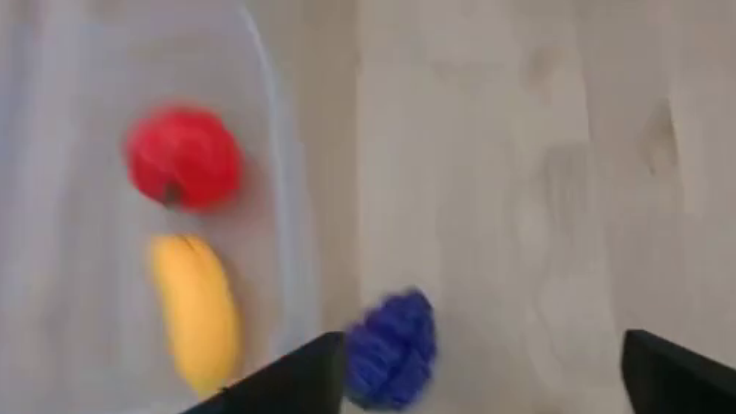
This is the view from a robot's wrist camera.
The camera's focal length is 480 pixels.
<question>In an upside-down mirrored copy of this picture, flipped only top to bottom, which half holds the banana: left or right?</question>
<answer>Left.</answer>
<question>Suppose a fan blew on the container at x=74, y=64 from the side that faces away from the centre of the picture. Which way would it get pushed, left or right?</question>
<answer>Right.</answer>
